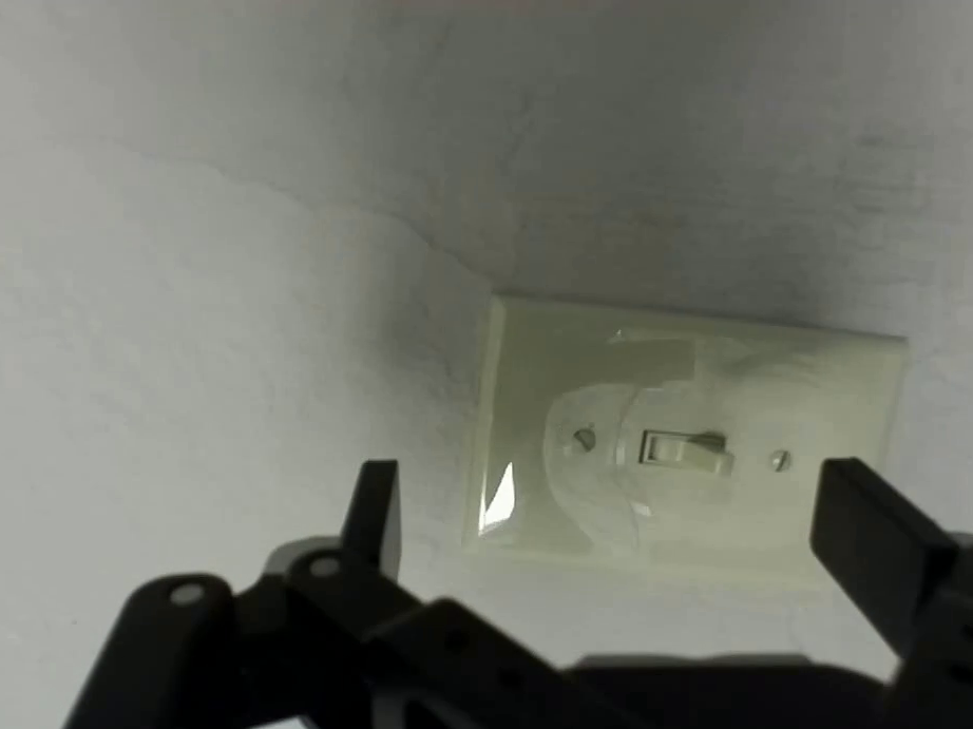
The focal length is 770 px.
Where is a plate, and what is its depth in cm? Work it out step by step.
Location: (568, 516)
Edge pixels: (672, 575), (699, 319)
Apparent size = √((699 − 672)² + (575 − 319)²) = 257 px
Actual size ≈ 8.0 cm
Depth = focal length × actual size / apparent size = 770 × 8.0 / 257 = 24.0 cm
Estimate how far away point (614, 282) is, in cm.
22.6
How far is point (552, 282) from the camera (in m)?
0.225
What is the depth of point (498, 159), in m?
0.219
